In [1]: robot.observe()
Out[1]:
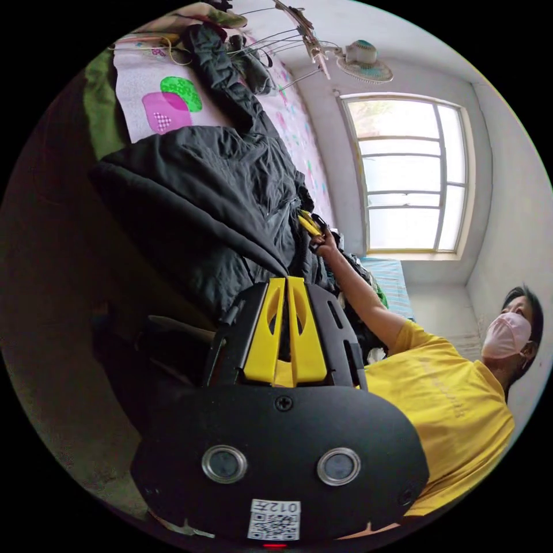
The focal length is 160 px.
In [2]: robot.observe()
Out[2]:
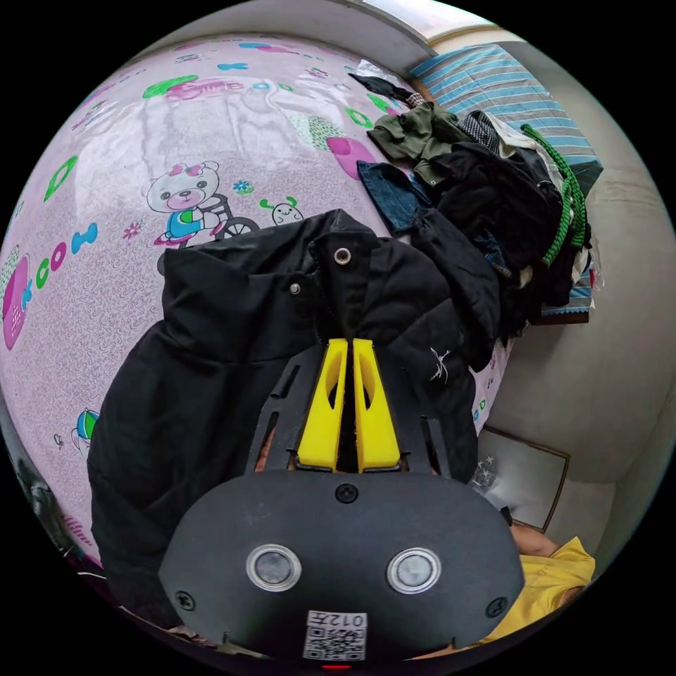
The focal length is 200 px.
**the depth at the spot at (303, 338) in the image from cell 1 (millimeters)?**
About 76 mm.

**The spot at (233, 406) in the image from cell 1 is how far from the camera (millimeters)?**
It's roughly 44 mm from the lens.

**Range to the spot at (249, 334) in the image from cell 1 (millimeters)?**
About 77 mm from the camera.

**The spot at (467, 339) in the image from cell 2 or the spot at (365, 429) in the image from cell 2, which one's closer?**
I'd say the spot at (365, 429) in the image from cell 2.

